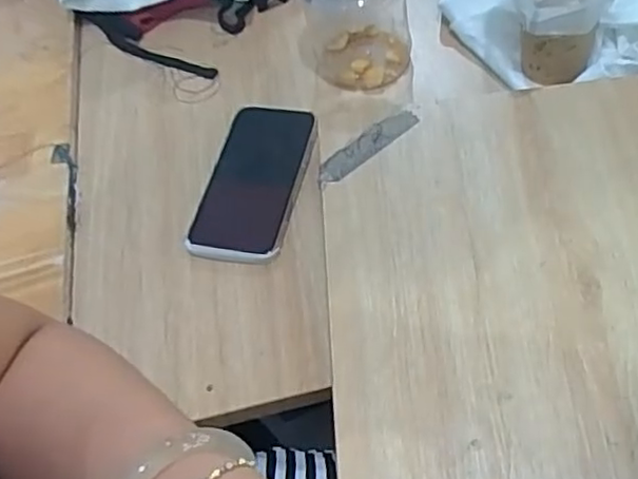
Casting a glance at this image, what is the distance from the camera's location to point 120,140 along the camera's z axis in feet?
2.186

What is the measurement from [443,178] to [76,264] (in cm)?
31.5

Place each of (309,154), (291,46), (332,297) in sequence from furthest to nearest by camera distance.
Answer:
(291,46)
(309,154)
(332,297)

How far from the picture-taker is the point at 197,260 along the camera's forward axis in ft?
1.881

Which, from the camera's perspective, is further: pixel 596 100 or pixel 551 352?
pixel 596 100

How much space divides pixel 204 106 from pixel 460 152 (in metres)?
0.271

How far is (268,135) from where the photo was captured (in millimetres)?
630

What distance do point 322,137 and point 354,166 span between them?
44 mm

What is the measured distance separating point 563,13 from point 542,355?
0.261 metres

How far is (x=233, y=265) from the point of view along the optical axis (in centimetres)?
56.8

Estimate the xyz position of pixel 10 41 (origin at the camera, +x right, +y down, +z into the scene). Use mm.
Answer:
(-304, -200, 764)

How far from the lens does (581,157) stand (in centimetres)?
50.8

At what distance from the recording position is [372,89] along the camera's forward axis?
0.658 metres

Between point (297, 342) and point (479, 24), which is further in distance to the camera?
point (479, 24)

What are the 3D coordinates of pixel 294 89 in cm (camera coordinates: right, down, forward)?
(-1.8, -14.7, 67.4)

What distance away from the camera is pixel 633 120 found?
0.516 meters

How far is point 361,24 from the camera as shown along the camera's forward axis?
69.1cm

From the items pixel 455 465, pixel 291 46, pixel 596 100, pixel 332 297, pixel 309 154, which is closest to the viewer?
pixel 455 465

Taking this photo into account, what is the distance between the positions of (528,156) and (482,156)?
0.039 metres

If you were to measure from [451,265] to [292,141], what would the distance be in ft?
0.708

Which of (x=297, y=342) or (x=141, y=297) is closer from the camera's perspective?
(x=297, y=342)

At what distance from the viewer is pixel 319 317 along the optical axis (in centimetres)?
53.5

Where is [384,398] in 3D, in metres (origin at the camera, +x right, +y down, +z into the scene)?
(0.045, 0.106, 0.432)
